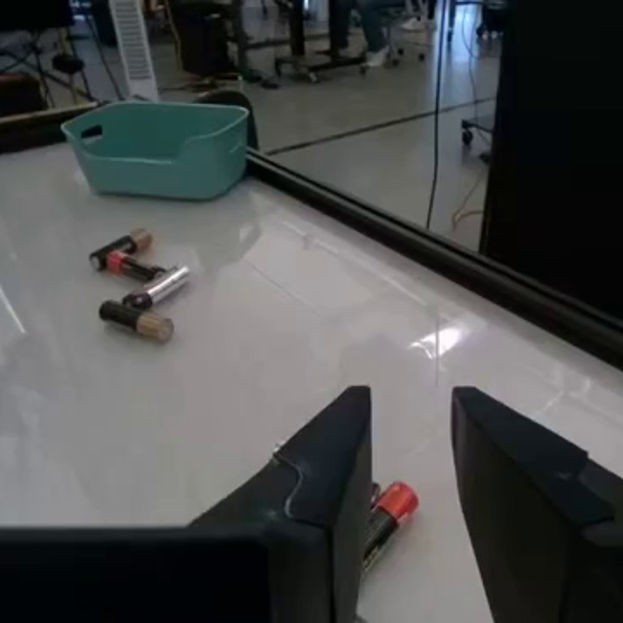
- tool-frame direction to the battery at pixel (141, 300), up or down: Down
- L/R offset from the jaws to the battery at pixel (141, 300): Left: 15cm
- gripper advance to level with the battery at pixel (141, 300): 24cm
